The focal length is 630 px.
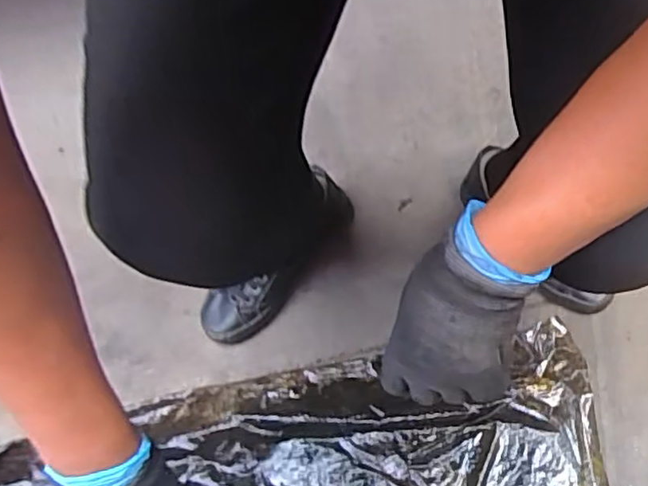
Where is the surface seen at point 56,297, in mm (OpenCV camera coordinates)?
(-143, 35, 404)

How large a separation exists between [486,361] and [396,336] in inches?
2.61

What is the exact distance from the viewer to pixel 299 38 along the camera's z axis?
0.506 metres

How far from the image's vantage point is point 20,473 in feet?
2.803

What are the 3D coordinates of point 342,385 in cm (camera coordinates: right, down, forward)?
(2.6, 18.0, 79.6)

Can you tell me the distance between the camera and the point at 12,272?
0.379 meters

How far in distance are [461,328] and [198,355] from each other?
52.4cm

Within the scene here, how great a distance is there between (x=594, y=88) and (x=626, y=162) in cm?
4.4

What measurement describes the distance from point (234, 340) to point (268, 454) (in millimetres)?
160

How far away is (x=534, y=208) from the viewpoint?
35.5 centimetres

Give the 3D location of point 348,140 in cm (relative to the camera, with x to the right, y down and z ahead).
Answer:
(4.6, -14.0, 96.6)

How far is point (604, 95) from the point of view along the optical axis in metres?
0.326

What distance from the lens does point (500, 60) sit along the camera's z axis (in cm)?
98.9

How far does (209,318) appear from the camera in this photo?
866 millimetres

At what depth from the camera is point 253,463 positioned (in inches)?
30.93

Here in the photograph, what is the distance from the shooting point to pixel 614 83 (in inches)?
12.65
